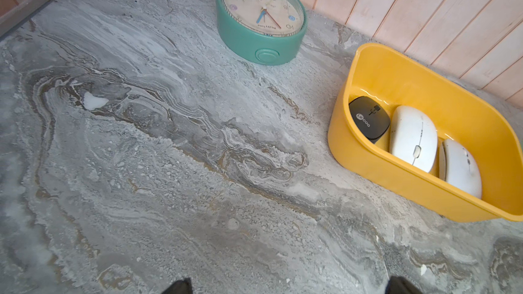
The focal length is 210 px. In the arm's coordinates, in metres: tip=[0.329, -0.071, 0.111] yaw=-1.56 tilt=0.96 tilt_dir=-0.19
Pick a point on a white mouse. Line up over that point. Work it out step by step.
White mouse: at (414, 135)
Where the gripper would land: (258, 282)
Gap right in the image ≈ 0.176 m
Gap up in the image ≈ 0.149 m
Image right, in the arm's axes = (cos(yaw), sin(yaw)) = (cos(-1.56), sin(-1.56)) = (0.011, -1.000)
Image up, in the arm's axes = (-sin(yaw), cos(yaw)) = (1.000, 0.011)
Move = gap right * image right + gap up * image up = 0.176 * (0.011, -1.000) + 0.149 * (1.000, 0.011) = (0.151, -0.174) m
Goal = tip + move = (0.329, -0.071) + (0.151, -0.174) = (0.480, -0.245) m
Distance to move = sqrt(0.151^2 + (-0.174)^2) = 0.230 m
Already lined up (within 0.02 m)? 0.230 >= 0.02, so no
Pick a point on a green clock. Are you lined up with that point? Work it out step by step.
Green clock: at (260, 12)
Where the gripper would land: (258, 282)
Gap right in the image ≈ -0.022 m
Gap up in the image ≈ 0.302 m
Image right, in the arm's axes = (cos(yaw), sin(yaw)) = (cos(-1.56), sin(-1.56)) = (0.011, -1.000)
Image up, in the arm's axes = (-sin(yaw), cos(yaw)) = (1.000, 0.011)
Move = gap right * image right + gap up * image up = -0.022 * (0.011, -1.000) + 0.302 * (1.000, 0.011) = (0.302, 0.025) m
Goal = tip + move = (0.329, -0.071) + (0.302, 0.025) = (0.631, -0.046) m
Distance to move = sqrt(0.302^2 + 0.025^2) = 0.303 m
Lined up (within 0.02 m)? 0.303 >= 0.02, so no
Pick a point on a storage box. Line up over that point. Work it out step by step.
Storage box: at (385, 76)
Where the gripper would land: (258, 282)
Gap right in the image ≈ 0.155 m
Gap up in the image ≈ 0.237 m
Image right, in the arm's axes = (cos(yaw), sin(yaw)) = (cos(-1.56), sin(-1.56)) = (0.011, -1.000)
Image up, in the arm's axes = (-sin(yaw), cos(yaw)) = (1.000, 0.011)
Move = gap right * image right + gap up * image up = 0.155 * (0.011, -1.000) + 0.237 * (1.000, 0.011) = (0.239, -0.152) m
Goal = tip + move = (0.329, -0.071) + (0.239, -0.152) = (0.568, -0.223) m
Distance to move = sqrt(0.239^2 + (-0.152)^2) = 0.283 m
Already lined up (within 0.02 m)? 0.283 >= 0.02, so no
